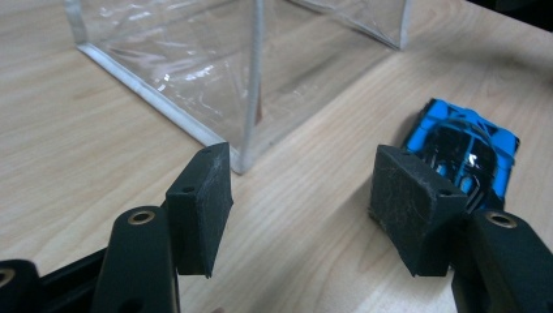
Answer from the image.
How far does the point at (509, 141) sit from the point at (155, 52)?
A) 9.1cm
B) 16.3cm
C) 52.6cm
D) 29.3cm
D) 29.3cm

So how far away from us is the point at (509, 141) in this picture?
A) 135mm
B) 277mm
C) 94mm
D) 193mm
D) 193mm

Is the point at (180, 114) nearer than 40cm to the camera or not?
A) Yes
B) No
A) Yes

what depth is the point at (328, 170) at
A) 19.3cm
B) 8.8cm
A) 19.3cm

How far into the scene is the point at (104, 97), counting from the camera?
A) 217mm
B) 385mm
A) 217mm

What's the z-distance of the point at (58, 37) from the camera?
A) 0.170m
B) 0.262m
B) 0.262m

